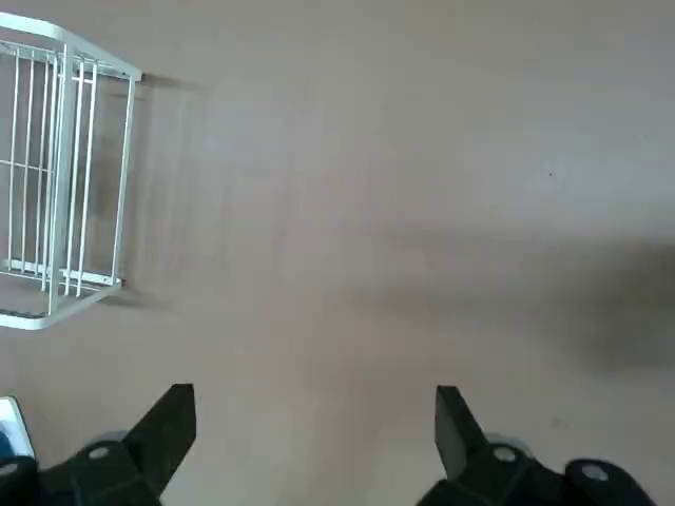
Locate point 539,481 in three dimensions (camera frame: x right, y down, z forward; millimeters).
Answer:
(46, 51, 93)

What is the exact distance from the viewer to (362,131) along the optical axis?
0.576 metres

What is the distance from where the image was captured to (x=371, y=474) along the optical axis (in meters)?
0.673

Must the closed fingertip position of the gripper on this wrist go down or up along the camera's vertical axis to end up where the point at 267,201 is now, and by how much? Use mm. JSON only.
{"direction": "up", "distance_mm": 133}

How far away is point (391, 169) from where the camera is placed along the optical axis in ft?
1.922

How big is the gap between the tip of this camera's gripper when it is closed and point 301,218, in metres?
0.459

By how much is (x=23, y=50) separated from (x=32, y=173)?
0.164 m

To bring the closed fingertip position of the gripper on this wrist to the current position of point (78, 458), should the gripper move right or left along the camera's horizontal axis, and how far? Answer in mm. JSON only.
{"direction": "left", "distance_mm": 52}

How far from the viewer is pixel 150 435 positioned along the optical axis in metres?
0.108

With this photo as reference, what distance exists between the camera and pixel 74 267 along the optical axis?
23.90 inches

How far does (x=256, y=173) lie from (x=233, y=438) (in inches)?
16.70

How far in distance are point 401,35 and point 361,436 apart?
0.605 m

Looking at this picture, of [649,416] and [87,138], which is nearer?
[87,138]

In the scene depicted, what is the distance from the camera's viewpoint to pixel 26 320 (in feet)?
1.434

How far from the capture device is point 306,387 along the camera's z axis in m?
0.645

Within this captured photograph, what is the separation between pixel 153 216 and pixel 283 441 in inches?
16.03

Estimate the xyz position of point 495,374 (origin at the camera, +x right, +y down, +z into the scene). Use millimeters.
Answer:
(245, 182, 640)

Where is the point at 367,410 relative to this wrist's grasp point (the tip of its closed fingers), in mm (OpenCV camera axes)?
(53, 192, 496)

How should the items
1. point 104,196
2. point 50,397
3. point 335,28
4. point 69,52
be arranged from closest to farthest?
1. point 69,52
2. point 335,28
3. point 104,196
4. point 50,397

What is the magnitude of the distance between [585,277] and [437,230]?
23.9 centimetres

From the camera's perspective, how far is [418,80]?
56.4 cm

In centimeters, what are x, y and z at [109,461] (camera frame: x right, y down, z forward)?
(-5.3, 4.7, 9.3)

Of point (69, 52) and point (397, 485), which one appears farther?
point (397, 485)

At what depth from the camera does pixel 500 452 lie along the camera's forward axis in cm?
9.5

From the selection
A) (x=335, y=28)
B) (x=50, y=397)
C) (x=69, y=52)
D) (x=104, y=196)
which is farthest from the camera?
(x=50, y=397)

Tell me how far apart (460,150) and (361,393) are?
399 millimetres

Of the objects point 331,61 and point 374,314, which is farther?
point 374,314
